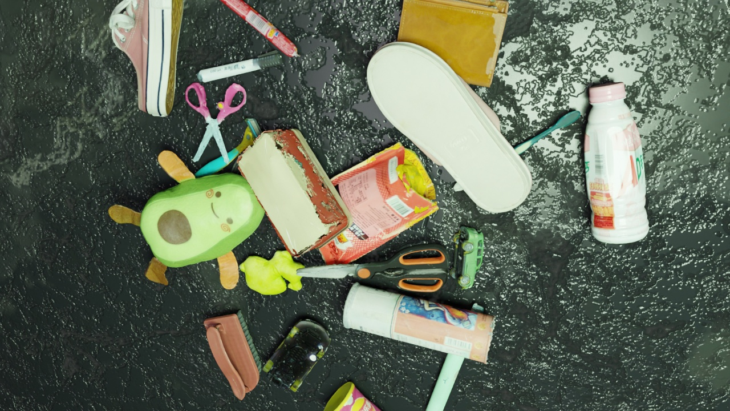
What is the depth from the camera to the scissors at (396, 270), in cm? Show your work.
Opposite edges: (296, 273), (449, 262)
True span across the line of sight ≈ 22.5 cm
Span in the image = √((449 - 296)² + (273 - 262)²) = 153 px
Focal length ≈ 520 px
Distance = focal length × true span / span in the image = 520 × 22.5 / 153 = 76.5 cm
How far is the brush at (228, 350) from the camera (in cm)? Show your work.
Opposite edges: (211, 317), (242, 400)
True span across the line of sight ≈ 14.9 cm
Span in the image = √((242 - 211)² + (400 - 317)²) = 89 px
Distance = focal length × true span / span in the image = 520 × 14.9 / 89 = 87.1 cm
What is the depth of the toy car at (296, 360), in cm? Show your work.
Opposite edges: (320, 324), (275, 383)
True span across the line of sight ≈ 12.3 cm
Span in the image = √((320 - 275)² + (383 - 324)²) = 74 px
Distance = focal length × true span / span in the image = 520 × 12.3 / 74 = 86.4 cm
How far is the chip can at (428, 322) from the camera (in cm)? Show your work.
Opposite edges: (345, 304), (491, 340)
True span across the line of sight ≈ 22.2 cm
Span in the image = √((491 - 345)² + (340 - 304)²) = 150 px
Distance = focal length × true span / span in the image = 520 × 22.2 / 150 = 77.0 cm
